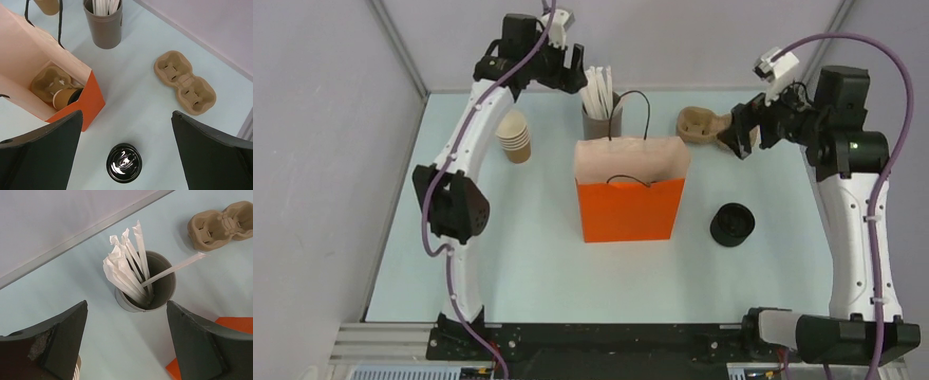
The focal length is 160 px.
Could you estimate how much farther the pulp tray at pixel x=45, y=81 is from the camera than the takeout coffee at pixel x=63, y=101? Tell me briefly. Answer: I'd say 10.6 centimeters.
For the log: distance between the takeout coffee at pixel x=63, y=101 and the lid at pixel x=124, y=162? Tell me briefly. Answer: Roughly 21.8 centimeters in a straight line.
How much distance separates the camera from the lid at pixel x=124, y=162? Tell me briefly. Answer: 39.4 centimeters from the camera.
